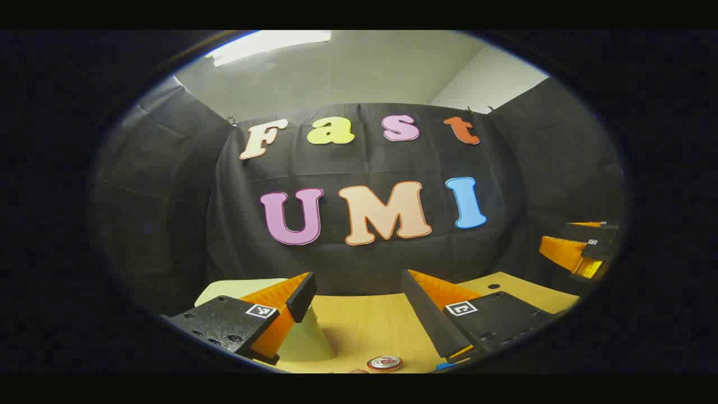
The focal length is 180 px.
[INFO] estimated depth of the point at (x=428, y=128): 793 mm.
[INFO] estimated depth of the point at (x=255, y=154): 794 mm.
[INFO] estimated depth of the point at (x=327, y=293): 703 mm.
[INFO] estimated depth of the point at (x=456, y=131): 777 mm.
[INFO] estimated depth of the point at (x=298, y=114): 874 mm.
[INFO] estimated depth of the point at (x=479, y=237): 686 mm.
